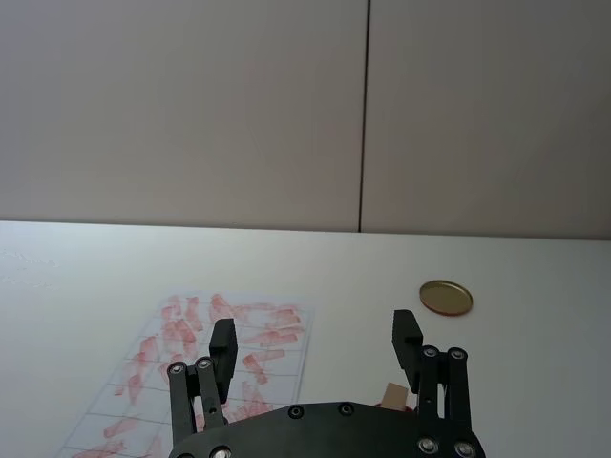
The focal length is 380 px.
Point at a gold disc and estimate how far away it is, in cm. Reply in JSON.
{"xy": [446, 298], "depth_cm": 48.2}
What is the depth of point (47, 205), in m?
0.694
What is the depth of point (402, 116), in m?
0.530
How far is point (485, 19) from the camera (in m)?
0.455
